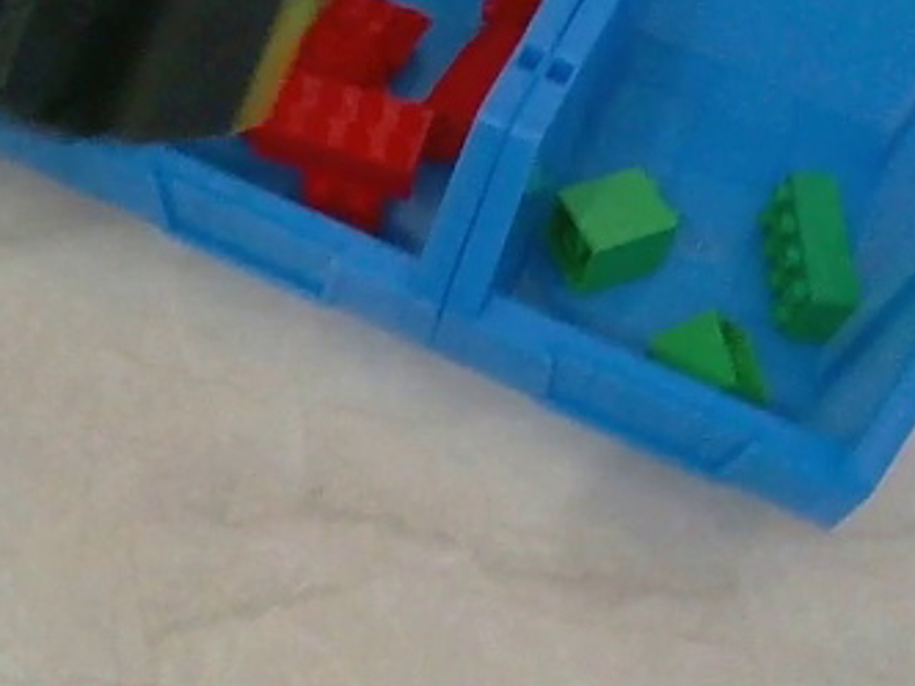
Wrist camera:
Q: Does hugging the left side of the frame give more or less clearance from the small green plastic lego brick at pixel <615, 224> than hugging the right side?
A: more
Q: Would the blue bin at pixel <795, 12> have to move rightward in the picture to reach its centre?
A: no
